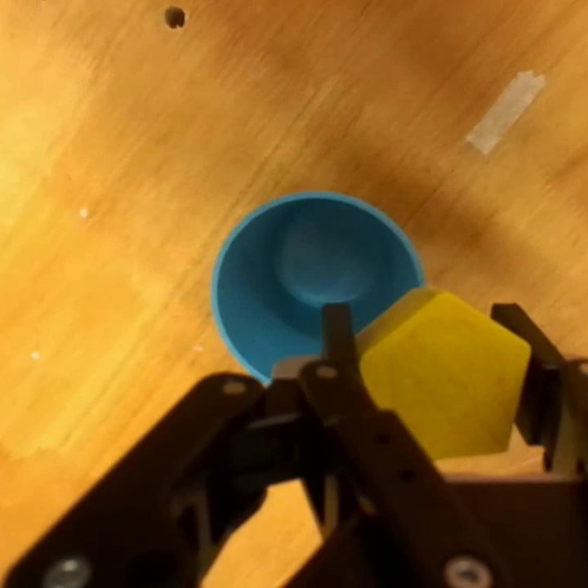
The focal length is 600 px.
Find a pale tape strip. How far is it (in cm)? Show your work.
Location: (506, 112)
Edges: (475, 148), (535, 73)
Span in pixels = √((535 − 475)² + (148 − 73)²) = 96 px
True span ≈ 4.2 cm
Distance from the camera = focal length × true span / span in pixels = 600 × 4.2 / 96 = 26.2 cm
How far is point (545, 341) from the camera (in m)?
0.143
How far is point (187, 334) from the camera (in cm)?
31.8
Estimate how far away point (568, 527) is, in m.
0.085
